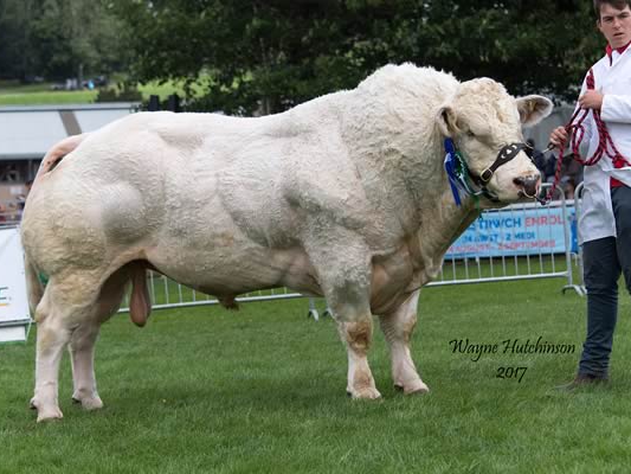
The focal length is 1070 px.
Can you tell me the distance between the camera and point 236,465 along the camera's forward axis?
5.59m

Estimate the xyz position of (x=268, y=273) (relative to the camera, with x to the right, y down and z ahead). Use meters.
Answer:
(-0.32, 0.25, 7.30)

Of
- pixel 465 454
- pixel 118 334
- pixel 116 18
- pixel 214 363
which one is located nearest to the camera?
pixel 465 454

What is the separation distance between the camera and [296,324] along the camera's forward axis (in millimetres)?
12670

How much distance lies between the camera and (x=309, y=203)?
6953 millimetres

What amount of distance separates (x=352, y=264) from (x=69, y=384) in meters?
3.33

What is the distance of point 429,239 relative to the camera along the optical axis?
707 centimetres

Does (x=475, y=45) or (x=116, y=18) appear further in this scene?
(x=116, y=18)

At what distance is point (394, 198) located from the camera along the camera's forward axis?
22.8 ft

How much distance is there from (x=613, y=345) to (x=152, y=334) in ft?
18.4

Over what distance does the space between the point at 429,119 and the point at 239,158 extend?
4.33 feet

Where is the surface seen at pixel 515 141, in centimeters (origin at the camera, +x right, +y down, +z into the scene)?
(122, -58, 656)

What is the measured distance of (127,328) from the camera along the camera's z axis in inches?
524

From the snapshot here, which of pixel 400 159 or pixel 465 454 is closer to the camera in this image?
pixel 465 454

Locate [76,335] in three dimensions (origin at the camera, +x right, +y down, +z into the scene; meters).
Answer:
(-1.76, 0.73, 7.85)

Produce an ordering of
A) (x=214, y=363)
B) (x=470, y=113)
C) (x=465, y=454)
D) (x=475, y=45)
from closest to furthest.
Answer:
(x=465, y=454), (x=470, y=113), (x=214, y=363), (x=475, y=45)

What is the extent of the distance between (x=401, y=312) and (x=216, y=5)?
49.2ft

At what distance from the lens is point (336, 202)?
6.91m

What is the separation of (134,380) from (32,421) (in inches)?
71.7

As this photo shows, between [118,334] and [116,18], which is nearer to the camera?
[118,334]

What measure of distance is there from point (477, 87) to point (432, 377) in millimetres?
2460

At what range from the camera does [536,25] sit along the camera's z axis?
1979 cm

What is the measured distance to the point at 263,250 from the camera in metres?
7.22
